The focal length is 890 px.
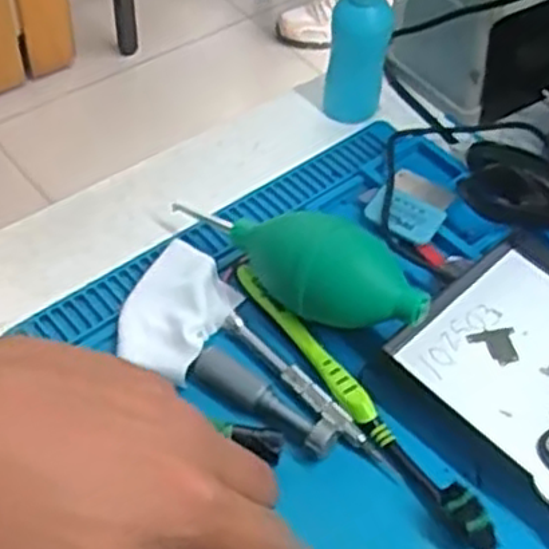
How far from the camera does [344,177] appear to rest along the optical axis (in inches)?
20.02

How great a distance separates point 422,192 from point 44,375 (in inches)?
11.00

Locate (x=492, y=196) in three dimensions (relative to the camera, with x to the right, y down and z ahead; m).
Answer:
(0.118, -0.042, 0.475)

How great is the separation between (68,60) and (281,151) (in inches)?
51.60

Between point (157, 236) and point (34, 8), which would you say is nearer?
point (157, 236)

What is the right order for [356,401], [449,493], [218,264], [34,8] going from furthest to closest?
[34,8] → [218,264] → [356,401] → [449,493]

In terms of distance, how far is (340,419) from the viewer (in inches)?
15.79

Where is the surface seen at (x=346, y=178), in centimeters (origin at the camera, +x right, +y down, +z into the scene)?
(4.1, -5.5, 50.7)

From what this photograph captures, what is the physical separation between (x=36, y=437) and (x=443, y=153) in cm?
33.2

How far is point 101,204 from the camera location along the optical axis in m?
0.492

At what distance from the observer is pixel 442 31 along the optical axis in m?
0.507

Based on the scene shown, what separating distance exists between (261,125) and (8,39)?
1240 millimetres

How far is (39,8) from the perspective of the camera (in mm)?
1624

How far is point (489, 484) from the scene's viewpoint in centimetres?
39.6

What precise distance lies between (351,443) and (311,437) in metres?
0.021

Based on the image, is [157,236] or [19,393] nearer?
[19,393]

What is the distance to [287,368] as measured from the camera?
41.6 cm

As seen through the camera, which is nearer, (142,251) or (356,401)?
(356,401)

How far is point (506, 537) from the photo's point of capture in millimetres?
371

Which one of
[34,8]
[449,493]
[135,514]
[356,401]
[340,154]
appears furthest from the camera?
[34,8]

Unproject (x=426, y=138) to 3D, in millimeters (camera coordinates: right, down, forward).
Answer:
(90, -80, 520)

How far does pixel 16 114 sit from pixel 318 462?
1.405 m

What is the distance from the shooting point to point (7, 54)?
1.642 metres
